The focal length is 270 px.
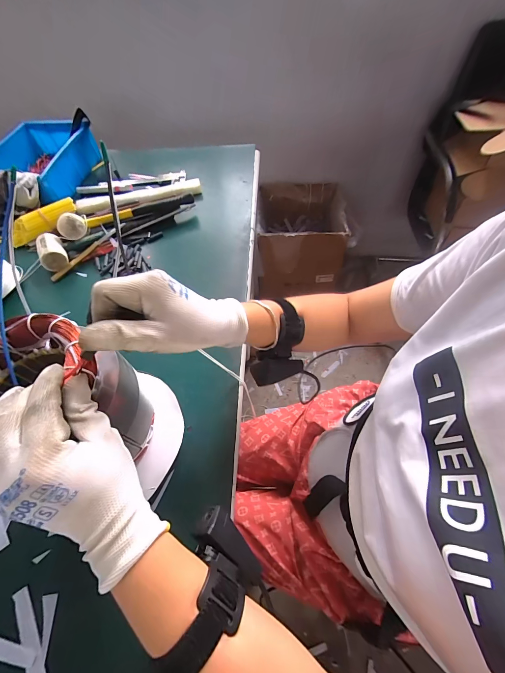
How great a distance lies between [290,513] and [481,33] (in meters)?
1.448

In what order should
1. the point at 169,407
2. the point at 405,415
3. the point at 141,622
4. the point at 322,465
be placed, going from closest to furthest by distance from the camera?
the point at 141,622, the point at 405,415, the point at 169,407, the point at 322,465

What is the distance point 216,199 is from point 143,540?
718 millimetres

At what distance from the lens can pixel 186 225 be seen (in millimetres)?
656

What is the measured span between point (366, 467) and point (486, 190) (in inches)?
38.68

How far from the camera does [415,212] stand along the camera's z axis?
109.9 cm

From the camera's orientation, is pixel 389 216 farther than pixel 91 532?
Yes

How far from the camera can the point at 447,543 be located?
177 mm

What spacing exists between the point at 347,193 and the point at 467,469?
1.519 m

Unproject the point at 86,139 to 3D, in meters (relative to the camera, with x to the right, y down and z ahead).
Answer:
(-0.447, -0.529, 0.739)

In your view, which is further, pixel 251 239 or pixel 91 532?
pixel 251 239

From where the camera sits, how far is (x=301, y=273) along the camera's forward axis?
124.6 centimetres

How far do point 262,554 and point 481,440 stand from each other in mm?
446

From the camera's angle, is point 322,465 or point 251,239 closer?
point 322,465

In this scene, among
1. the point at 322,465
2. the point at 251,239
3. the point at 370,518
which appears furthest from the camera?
the point at 251,239

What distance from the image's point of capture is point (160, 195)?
2.229 feet

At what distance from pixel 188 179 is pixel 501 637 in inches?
33.60

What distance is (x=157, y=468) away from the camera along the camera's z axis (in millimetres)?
355

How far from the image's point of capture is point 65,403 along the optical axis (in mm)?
209

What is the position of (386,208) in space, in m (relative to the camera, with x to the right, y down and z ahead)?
(0.774, -0.740, 1.582)

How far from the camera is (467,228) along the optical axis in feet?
2.985

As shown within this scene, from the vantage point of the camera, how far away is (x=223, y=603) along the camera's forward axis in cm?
19.9

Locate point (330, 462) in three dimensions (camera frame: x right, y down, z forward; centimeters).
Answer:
(12.1, 19.4, 42.4)
